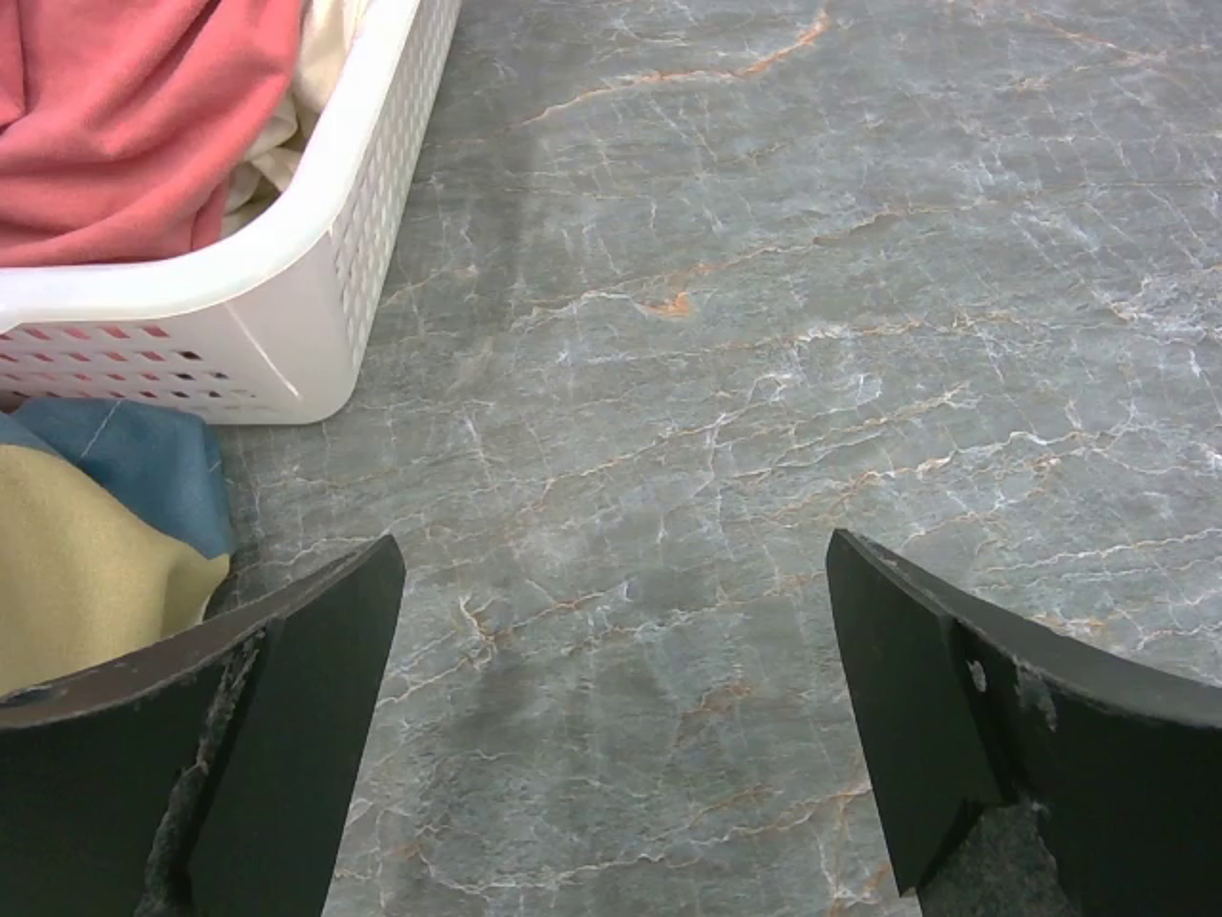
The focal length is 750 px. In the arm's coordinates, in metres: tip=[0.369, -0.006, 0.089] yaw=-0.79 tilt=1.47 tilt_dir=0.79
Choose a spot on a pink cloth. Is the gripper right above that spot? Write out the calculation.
Pink cloth: at (134, 100)
Spot straight below the gripper: (623, 678)
Offset right in the picture ≈ -0.138 m
Offset up in the picture ≈ 0.137 m
Picture right, in the arm's axes = (cos(yaw), sin(yaw)) = (cos(-0.79), sin(-0.79)) = (0.704, -0.710)
Picture up, in the arm's axes = (-sin(yaw), cos(yaw)) = (0.710, 0.704)
Move = offset right * picture right + offset up * picture up = -0.138 * (0.704, -0.710) + 0.137 * (0.710, 0.704) = (0.000, 0.194) m
Target = tip + move = (0.369, -0.006) + (0.000, 0.194) = (0.369, 0.188) m
Distance to move = sqrt(0.000^2 + 0.194^2) = 0.194 m
Lined up (within 0.02 m)? 0.194 >= 0.02, so no
